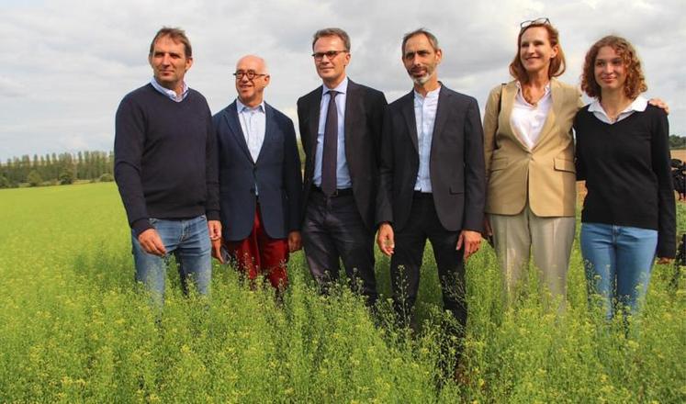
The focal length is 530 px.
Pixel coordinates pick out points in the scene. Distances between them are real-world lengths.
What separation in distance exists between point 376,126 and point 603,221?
177 centimetres

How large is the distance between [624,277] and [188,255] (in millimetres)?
3065

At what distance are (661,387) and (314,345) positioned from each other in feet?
6.70

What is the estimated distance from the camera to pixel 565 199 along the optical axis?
11.8 ft

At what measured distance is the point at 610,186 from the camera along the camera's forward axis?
3.38 m

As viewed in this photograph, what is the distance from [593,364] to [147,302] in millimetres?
2930

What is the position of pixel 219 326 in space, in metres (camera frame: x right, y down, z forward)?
(-0.92, 0.92, 3.88)

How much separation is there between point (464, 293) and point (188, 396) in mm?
2101

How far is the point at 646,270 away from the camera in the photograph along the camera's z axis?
338cm

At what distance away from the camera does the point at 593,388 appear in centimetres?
277

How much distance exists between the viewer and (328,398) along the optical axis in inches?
113

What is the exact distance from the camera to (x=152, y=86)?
3.84 metres

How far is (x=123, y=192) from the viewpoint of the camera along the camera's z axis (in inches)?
142

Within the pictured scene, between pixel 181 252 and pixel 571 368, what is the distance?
9.14ft

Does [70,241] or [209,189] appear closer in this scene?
[209,189]

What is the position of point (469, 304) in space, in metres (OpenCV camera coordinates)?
(0.95, 0.77, 3.96)

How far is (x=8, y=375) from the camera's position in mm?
3164

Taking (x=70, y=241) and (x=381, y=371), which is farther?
(x=70, y=241)

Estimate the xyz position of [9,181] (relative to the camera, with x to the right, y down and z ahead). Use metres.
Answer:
(-47.38, -2.94, 74.75)

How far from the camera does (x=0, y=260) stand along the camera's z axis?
8.27m

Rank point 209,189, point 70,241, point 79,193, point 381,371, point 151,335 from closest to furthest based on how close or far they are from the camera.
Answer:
point 381,371, point 151,335, point 209,189, point 70,241, point 79,193

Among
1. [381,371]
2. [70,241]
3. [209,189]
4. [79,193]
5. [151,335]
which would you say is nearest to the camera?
[381,371]

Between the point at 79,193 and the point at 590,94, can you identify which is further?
the point at 79,193
